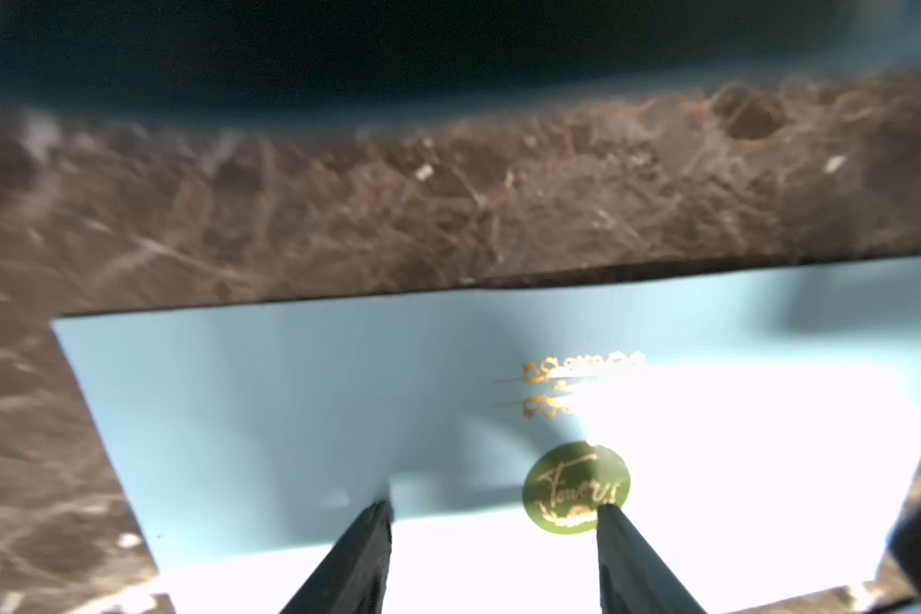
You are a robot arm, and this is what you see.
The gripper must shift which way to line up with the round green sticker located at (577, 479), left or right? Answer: Right, no doubt.
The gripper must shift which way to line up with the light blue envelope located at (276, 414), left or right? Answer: Left, no doubt.
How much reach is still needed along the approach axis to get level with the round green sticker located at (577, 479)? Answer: 0.006m along the approach axis.
